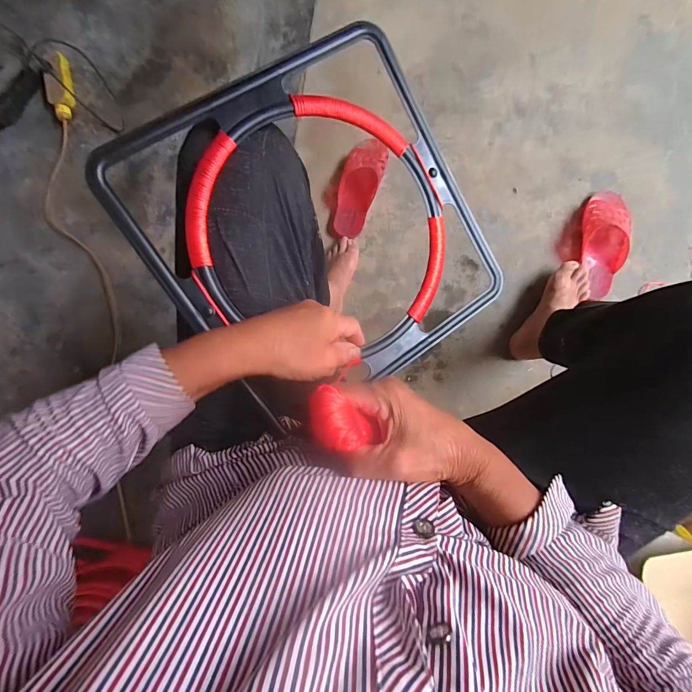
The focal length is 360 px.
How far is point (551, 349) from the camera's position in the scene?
23.05 inches

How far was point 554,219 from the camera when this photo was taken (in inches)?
30.75

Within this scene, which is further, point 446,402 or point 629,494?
point 446,402

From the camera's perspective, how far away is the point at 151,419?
267mm

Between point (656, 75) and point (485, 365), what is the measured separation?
726 millimetres

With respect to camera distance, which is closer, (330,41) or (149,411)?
(149,411)

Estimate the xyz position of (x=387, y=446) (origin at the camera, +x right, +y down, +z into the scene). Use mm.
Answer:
(31, 76, 274)

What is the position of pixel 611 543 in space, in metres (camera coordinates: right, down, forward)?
(0.217, 0.161, 0.296)

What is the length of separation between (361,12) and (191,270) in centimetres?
94.1

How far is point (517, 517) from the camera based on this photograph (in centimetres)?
27.4

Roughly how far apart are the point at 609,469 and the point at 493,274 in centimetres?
23.2

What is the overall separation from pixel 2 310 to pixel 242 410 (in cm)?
97.7

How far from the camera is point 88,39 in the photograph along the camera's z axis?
1.01m

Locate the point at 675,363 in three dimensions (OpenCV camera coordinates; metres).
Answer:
(0.289, 0.016, 0.319)

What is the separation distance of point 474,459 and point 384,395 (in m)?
0.09

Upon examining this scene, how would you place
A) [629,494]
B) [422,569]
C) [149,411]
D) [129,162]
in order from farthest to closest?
[129,162]
[629,494]
[149,411]
[422,569]

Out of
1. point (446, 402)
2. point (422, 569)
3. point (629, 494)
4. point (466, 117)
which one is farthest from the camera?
point (466, 117)

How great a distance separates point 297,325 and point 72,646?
0.733ft

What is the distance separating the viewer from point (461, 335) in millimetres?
778

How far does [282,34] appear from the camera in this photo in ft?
3.05

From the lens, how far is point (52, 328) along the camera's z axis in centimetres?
91.7

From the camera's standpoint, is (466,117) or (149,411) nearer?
(149,411)

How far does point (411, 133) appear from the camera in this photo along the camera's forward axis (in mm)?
847
